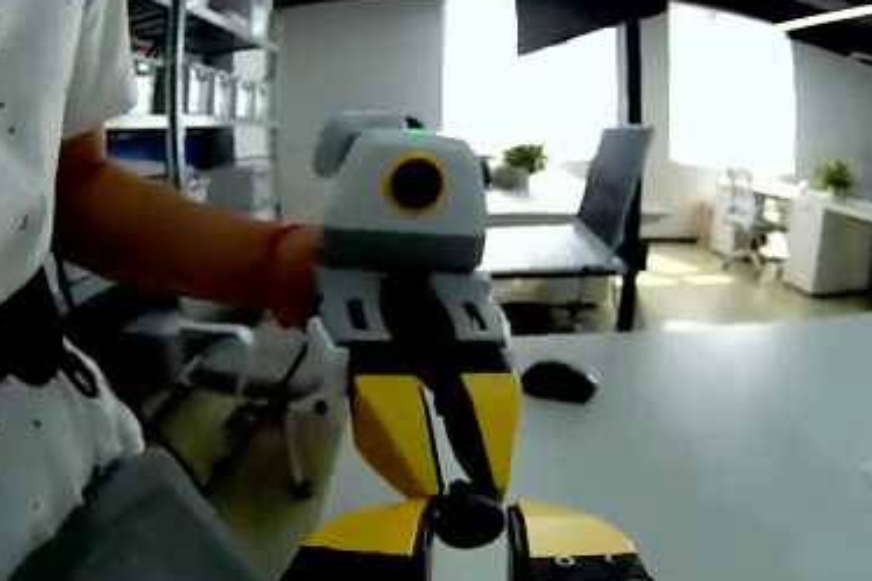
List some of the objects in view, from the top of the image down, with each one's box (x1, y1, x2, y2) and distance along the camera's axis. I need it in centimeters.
- white storage bin: [184, 63, 215, 117], 196.0 cm
- white storage bin: [210, 70, 235, 117], 225.3 cm
- green potted plant: [492, 145, 548, 189], 335.7 cm
- green potted plant: [814, 161, 856, 196], 337.0 cm
- white office chair: [723, 168, 786, 278], 393.4 cm
- black computer mouse: [520, 359, 597, 404], 61.9 cm

